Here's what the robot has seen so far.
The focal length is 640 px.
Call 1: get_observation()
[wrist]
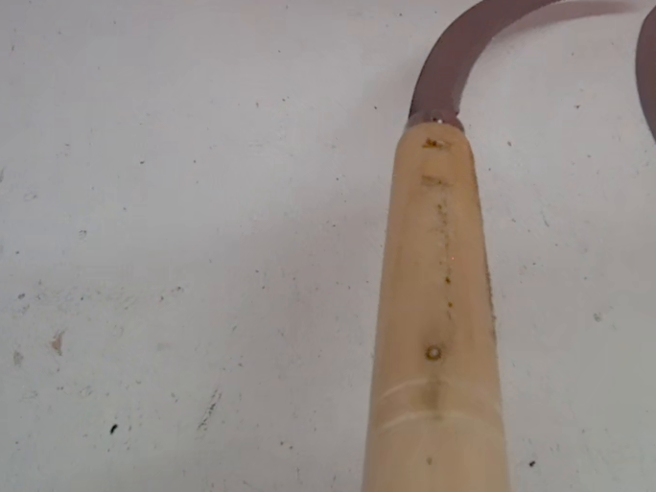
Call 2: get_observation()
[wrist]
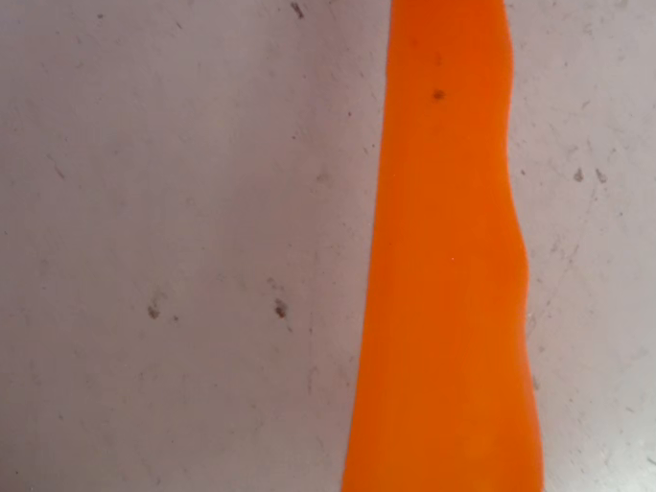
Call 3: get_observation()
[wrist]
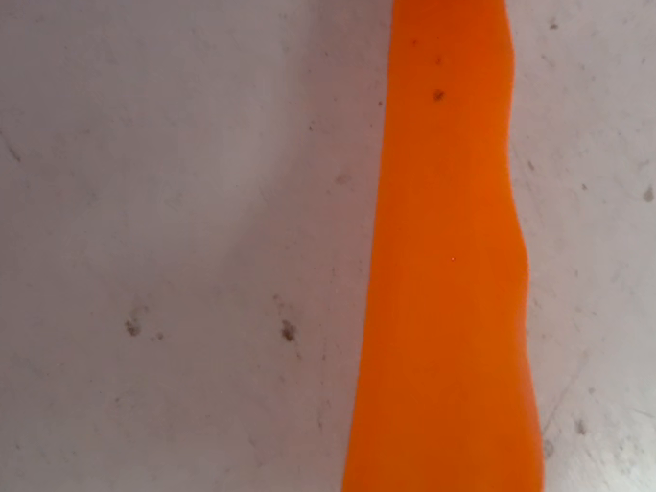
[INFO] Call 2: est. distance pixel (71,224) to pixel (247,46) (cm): 5.8
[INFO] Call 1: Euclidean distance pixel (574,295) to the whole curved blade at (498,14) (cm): 13.8
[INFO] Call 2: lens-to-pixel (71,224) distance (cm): 16.5
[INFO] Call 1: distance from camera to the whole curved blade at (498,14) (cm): 28.6
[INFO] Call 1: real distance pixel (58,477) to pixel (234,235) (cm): 8.9
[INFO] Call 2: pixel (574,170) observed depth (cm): 13.5
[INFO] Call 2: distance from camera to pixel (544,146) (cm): 13.7
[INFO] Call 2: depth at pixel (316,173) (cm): 15.0
